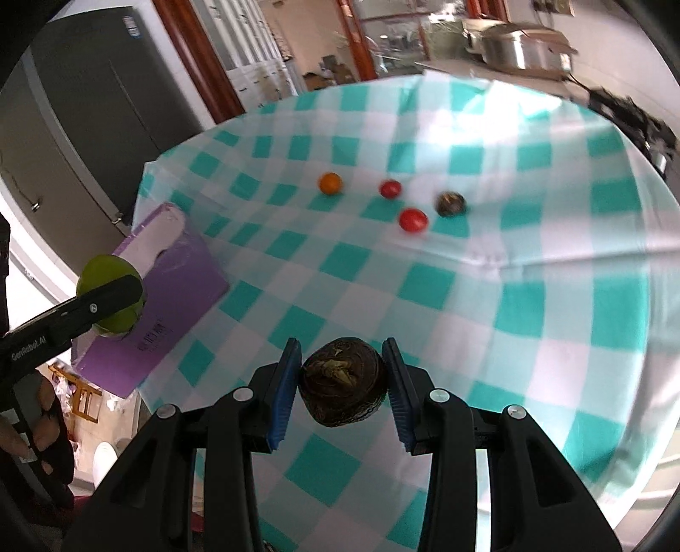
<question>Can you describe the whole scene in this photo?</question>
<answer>A table with a green and white checked cloth holds a few small round fruits, and a black gripper in the foreground has a dark brown round object between its fingers. On the left, a second black gripper is by a green round object next to an open purple box. Cabinets and a metal pot can be seen in the background.</answer>
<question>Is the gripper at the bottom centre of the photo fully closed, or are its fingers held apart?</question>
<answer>Its fingers are held apart, with an object between them.</answer>
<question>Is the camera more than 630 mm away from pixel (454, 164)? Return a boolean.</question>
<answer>false</answer>
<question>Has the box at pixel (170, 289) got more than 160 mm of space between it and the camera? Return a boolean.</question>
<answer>true</answer>
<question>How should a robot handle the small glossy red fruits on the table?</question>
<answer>Grip them gently around the sides with light pressure so they don't get squashed or roll away.</answer>
